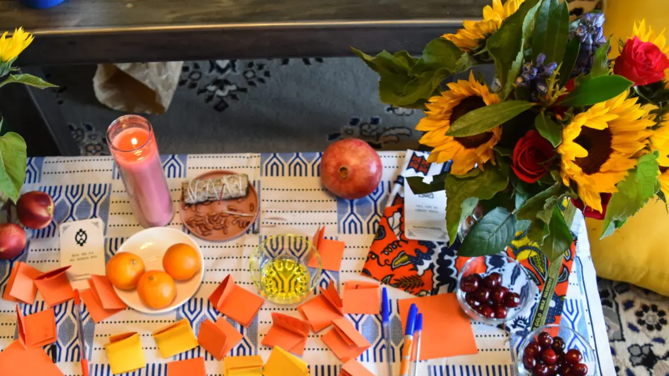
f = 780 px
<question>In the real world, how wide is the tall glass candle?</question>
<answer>Just about 2.2 inches.</answer>
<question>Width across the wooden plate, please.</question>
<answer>4.5 inches wide.</answer>
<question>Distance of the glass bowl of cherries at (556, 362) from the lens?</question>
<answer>Roughly 39.0 inches from the viewpoint.</answer>
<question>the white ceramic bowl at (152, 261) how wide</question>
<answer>Probably around 5.2 inches.</answer>
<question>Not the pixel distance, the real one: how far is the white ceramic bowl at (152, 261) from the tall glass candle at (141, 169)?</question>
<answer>~5.6 inches</answer>
